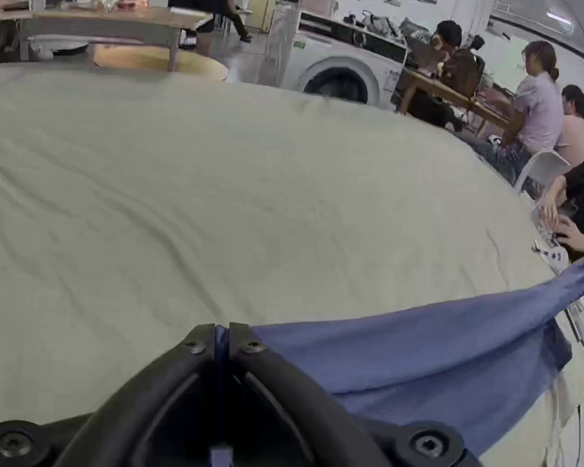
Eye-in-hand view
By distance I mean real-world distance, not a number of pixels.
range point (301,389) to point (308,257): 11.2 inches
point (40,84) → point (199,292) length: 28.1 inches
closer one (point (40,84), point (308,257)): Point (308,257)
